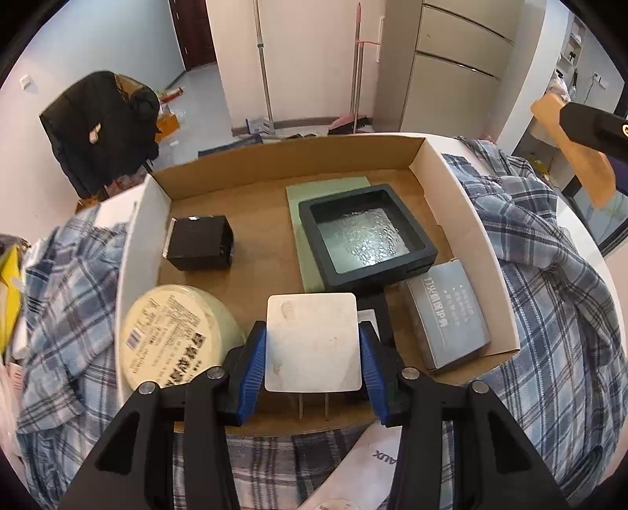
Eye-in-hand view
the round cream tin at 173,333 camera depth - 3.9 in
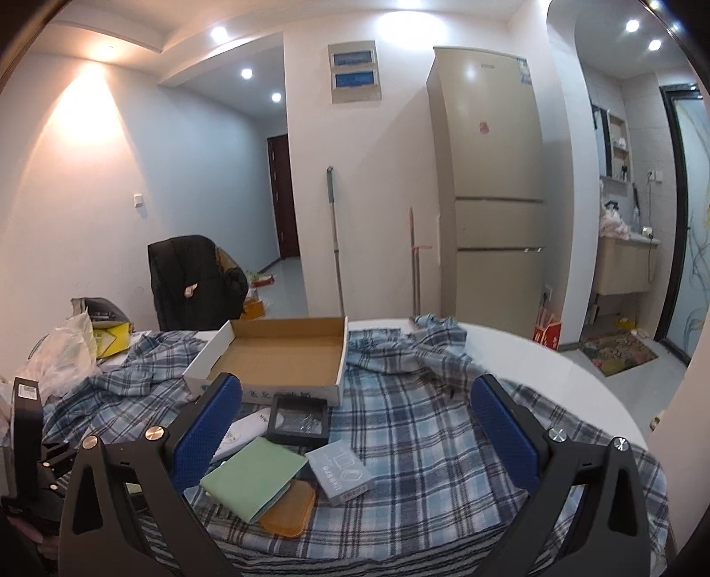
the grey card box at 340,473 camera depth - 8.6 in
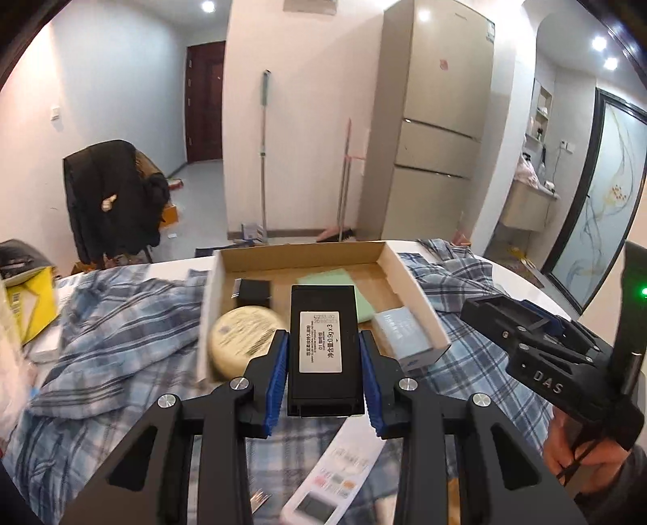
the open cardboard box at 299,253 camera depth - 13.0 in
